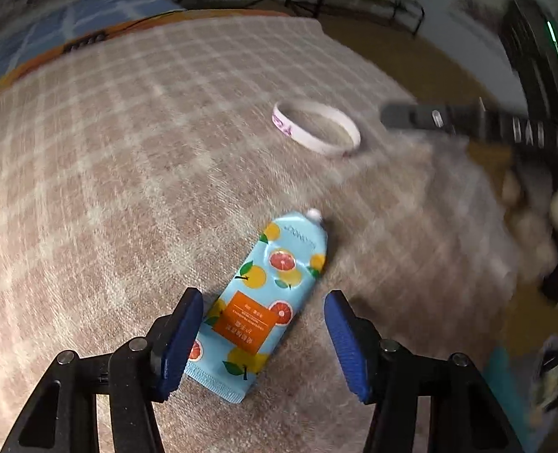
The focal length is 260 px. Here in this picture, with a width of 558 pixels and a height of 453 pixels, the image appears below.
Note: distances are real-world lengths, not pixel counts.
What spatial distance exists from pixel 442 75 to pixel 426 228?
199.6 centimetres

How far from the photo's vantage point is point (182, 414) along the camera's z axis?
0.09m

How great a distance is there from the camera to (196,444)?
0.09 metres

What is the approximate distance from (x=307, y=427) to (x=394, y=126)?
0.578 feet

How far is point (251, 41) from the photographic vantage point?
10.58 inches

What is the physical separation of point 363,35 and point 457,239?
174.7cm

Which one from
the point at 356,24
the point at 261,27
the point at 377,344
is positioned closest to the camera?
the point at 377,344

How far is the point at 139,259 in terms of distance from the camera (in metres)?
0.12

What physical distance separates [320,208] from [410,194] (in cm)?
8.4

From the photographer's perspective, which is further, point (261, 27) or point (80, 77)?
point (261, 27)

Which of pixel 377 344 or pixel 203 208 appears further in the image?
pixel 203 208

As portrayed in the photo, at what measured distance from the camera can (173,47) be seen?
0.750 ft

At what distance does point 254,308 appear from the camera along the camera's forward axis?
11.7cm

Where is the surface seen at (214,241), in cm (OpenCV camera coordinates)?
(-3.5, 0.8, 13.7)

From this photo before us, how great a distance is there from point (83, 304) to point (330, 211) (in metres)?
0.16

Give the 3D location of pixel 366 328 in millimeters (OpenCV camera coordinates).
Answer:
(31, 35, 82)

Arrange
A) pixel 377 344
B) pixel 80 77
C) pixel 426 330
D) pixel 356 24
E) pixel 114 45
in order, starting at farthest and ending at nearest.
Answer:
pixel 356 24 → pixel 114 45 → pixel 80 77 → pixel 426 330 → pixel 377 344

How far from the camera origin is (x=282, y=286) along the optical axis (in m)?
0.12

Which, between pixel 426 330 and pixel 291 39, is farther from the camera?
pixel 291 39

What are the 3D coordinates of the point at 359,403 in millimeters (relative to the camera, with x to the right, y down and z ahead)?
(46, 98, 114)

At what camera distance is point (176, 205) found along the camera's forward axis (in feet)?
0.46

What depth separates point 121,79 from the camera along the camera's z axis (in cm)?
18.5

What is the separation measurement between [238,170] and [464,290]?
201 mm
